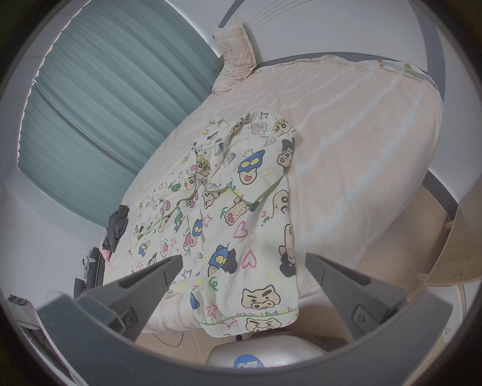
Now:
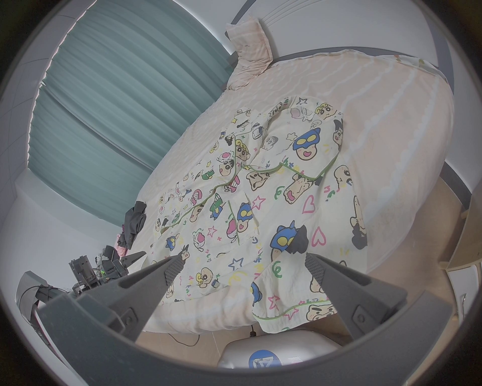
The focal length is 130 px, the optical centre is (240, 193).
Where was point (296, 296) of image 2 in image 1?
[232, 309]
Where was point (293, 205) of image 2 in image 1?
[232, 227]
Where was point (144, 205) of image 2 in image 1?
[128, 209]
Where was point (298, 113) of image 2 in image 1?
[258, 129]
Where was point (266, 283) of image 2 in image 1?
[203, 295]
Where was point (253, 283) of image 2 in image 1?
[191, 293]
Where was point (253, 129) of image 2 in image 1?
[215, 144]
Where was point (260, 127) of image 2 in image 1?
[220, 143]
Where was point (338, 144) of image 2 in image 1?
[283, 166]
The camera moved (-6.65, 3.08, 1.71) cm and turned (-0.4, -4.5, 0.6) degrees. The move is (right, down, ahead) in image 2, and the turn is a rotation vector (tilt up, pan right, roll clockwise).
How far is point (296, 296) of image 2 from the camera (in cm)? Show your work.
Same point in image 1: (232, 309)
Lens distortion: too large to triangulate
Depth: about 12.3 cm
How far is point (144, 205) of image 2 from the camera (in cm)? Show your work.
Same point in image 1: (128, 209)
Lens distortion: too large to triangulate
Depth: about 74.7 cm
